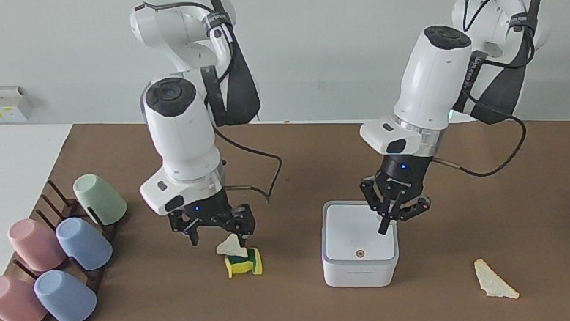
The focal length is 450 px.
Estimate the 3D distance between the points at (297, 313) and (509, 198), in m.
0.580
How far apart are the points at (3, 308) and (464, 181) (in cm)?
100.3
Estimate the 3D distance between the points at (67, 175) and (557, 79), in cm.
187.0
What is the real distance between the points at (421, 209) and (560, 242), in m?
0.451
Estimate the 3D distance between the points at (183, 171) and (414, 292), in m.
0.531
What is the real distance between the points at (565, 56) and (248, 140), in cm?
141.0
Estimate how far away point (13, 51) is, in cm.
172.2
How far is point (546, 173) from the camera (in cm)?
114.5
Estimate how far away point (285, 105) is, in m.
2.010
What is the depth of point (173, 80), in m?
0.629
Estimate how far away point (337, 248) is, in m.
0.869
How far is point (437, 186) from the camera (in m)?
1.122
